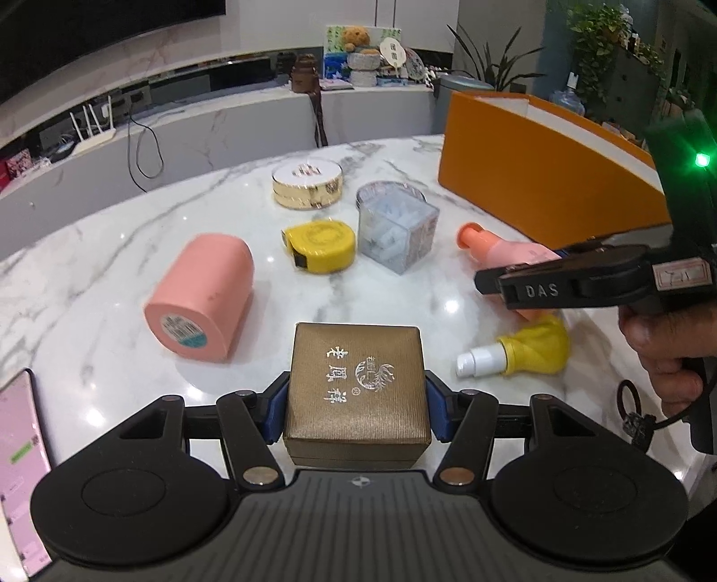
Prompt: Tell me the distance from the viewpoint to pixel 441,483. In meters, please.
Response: Approx. 0.059 m

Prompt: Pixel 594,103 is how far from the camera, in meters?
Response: Approx. 1.718 m

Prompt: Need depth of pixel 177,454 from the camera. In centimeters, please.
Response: Approx. 6.1 cm

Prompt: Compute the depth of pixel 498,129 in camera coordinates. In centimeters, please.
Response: Approx. 28.1 cm

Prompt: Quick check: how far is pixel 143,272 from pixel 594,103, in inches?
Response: Approx. 111.8 in

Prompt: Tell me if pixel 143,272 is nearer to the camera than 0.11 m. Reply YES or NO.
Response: NO

